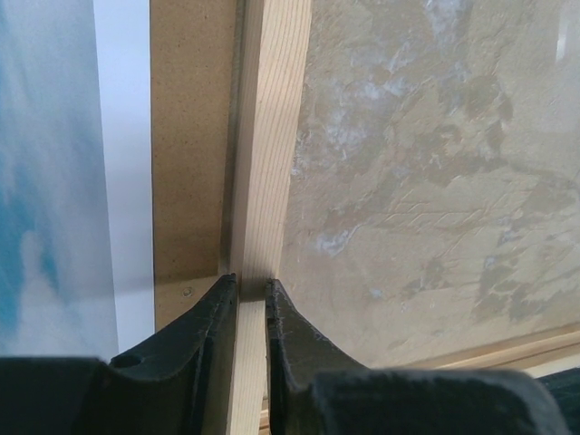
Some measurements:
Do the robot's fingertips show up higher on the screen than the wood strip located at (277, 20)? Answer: No.
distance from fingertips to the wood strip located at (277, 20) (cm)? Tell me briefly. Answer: 9.1cm from the fingertips.
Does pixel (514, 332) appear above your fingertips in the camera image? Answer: No.
